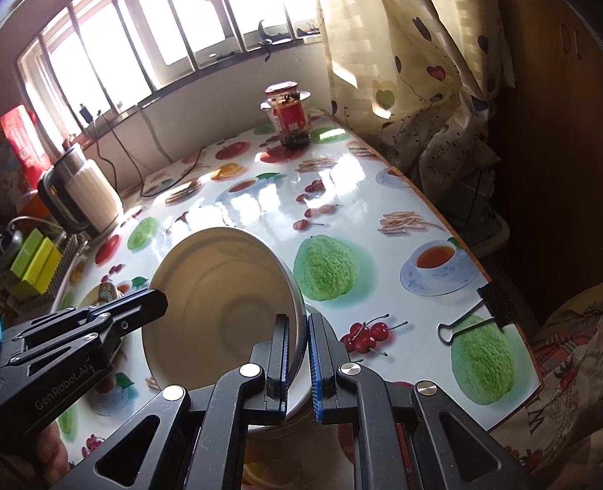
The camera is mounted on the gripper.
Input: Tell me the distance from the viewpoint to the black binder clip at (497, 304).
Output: roughly 18.9cm
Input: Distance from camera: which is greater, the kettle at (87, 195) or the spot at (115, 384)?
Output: the kettle at (87, 195)
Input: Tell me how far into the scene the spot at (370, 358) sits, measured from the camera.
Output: roughly 19.8cm
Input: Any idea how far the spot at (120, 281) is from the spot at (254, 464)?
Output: roughly 36.2cm
